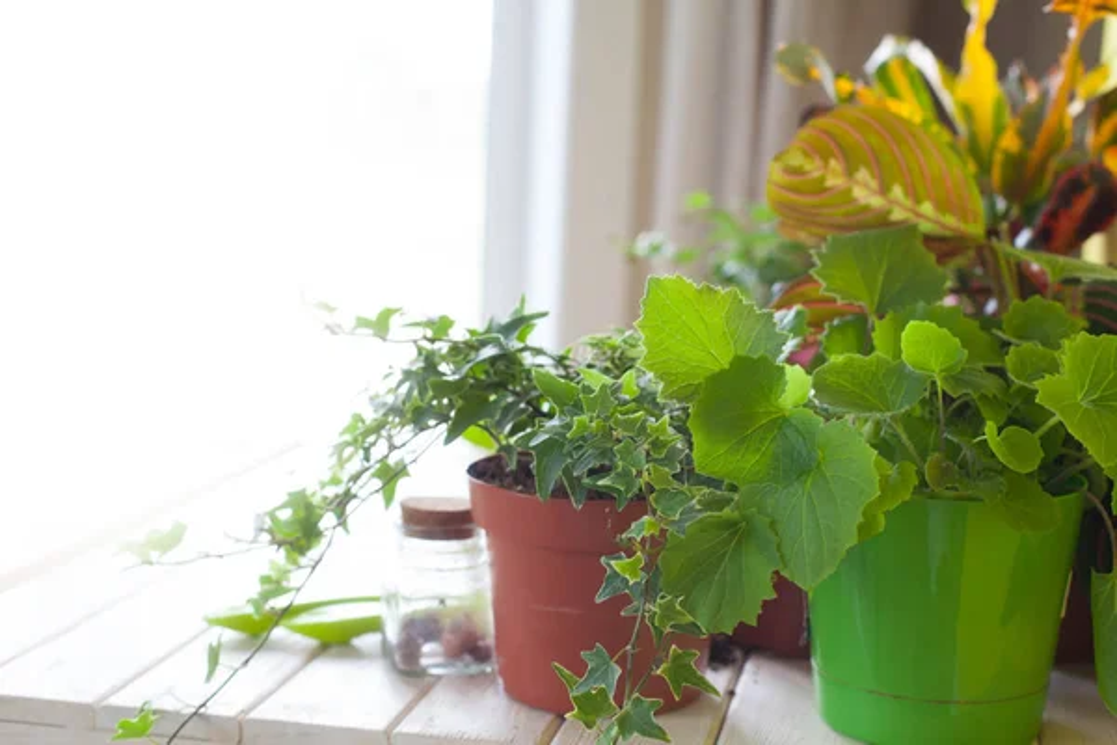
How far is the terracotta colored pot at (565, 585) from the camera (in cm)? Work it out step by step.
Opposite edges: (492, 455), (562, 715)
Real size ≈ 13.8 cm
Size in the image = √((562 - 492)² + (715 - 455)²) = 269 px
Focal length ≈ 1220 px
Distance from the camera = focal length · real size / size in the image = 1220 · 13.8 / 269 = 62.6 cm
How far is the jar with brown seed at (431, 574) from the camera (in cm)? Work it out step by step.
Opposite edges: (431, 495), (440, 675)
Real size ≈ 10.4 cm
Size in the image = √((440 - 431)² + (675 - 495)²) = 180 px
Distance from the camera = focal length · real size / size in the image = 1220 · 10.4 / 180 = 70.5 cm
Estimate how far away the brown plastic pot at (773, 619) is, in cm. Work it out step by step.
Opposite edges: (778, 574), (777, 657)
Real size ≈ 4.9 cm
Size in the image = √((778 - 777)² + (657 - 574)²) = 83 px
Distance from the camera = focal length · real size / size in the image = 1220 · 4.9 / 83 = 72.0 cm
